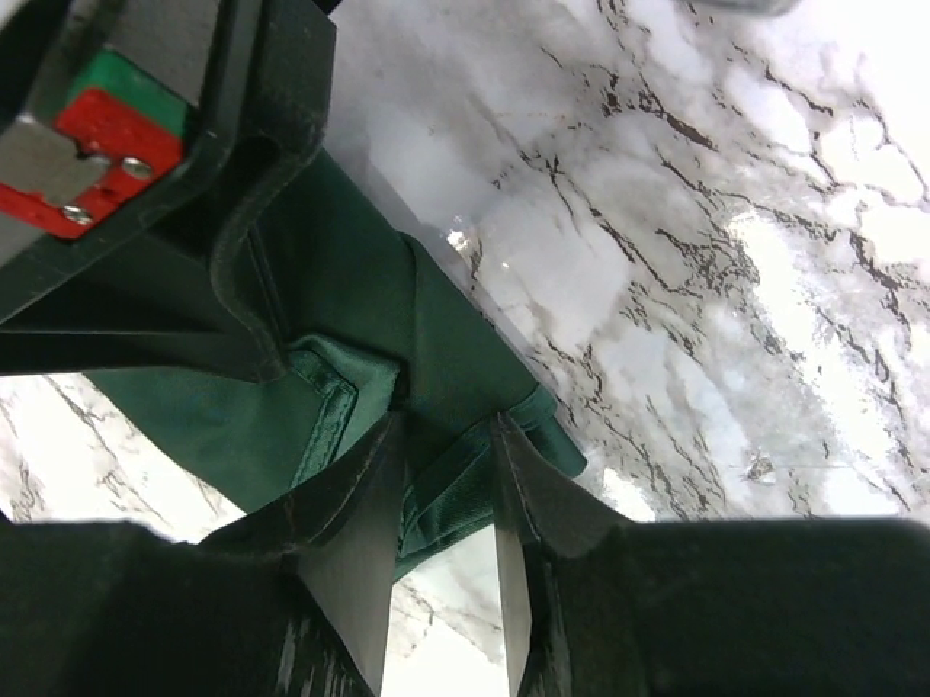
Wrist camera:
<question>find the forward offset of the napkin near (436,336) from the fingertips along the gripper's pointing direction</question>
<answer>approximately 1.9 centimetres</answer>
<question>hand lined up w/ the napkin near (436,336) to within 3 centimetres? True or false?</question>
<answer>true</answer>
